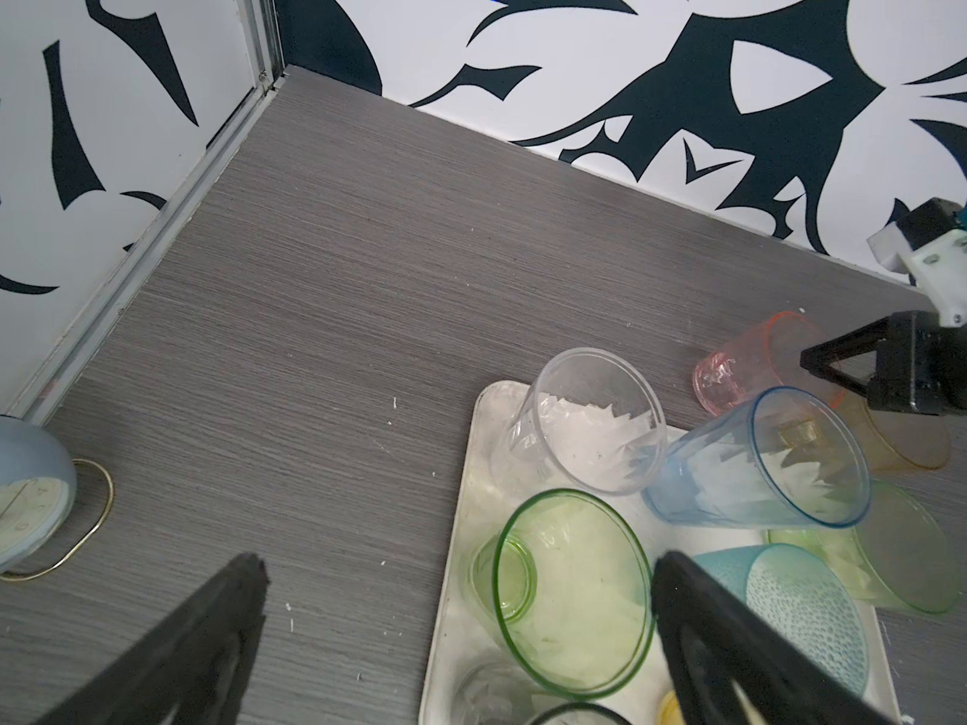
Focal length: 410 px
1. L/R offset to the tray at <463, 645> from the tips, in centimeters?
0.8 centimeters right.
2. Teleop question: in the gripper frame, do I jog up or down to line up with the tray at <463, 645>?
Down.
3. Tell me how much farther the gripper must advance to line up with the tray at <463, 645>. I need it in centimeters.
10.6 centimeters.
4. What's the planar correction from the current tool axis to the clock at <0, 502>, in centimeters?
24.8 centimeters left / 8.3 centimeters down.
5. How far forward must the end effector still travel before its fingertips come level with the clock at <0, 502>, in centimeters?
10.0 centimeters.
